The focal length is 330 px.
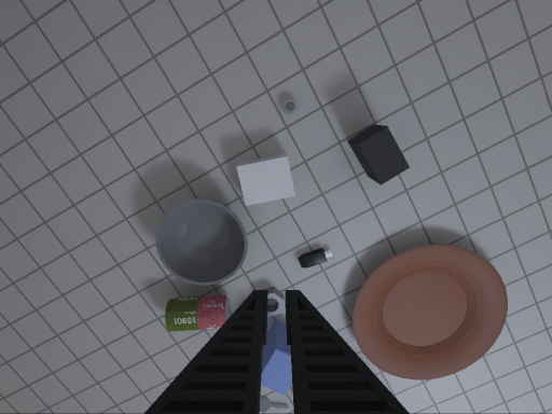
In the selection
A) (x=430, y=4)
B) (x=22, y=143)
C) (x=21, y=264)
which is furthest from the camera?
(x=21, y=264)

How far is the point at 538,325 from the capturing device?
371mm

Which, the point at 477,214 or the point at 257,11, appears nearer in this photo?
the point at 257,11

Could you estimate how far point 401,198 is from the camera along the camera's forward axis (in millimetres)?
333

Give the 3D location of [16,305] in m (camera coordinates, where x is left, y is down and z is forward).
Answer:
(0.285, 0.108, 0.364)

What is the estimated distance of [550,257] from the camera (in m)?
0.35

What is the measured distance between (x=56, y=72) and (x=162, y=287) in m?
0.23

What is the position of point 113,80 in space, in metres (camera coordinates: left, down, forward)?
(0.148, -0.116, 0.303)

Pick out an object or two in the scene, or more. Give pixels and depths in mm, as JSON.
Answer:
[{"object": "plug", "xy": [314, 258], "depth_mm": 341}, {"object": "battery", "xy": [197, 313], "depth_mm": 332}, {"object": "nut", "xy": [293, 102], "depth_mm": 302}, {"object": "bowl", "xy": [202, 242], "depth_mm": 340}, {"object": "block", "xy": [265, 179], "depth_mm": 304}]

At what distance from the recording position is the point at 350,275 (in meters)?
0.35

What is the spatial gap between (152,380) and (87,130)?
288mm

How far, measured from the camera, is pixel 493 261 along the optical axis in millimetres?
350

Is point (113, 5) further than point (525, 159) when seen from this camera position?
No

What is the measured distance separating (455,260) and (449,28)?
0.715ft

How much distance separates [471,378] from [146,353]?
380mm

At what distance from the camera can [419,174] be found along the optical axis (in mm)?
326

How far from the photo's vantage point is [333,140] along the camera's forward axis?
0.32 m

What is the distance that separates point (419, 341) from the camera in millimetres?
372
